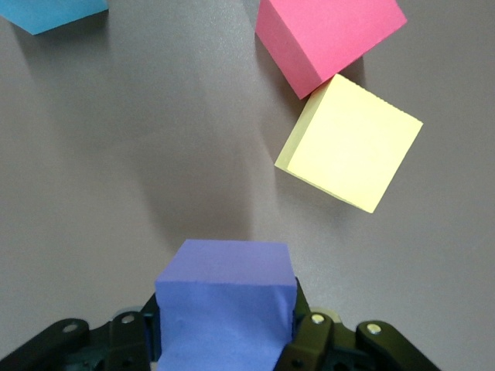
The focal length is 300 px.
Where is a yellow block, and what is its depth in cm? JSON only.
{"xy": [349, 141], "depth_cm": 17.7}
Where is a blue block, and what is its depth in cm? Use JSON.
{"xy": [227, 293], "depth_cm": 12.3}
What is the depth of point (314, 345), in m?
0.09
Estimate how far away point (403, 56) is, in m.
0.23
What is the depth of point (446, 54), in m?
0.23
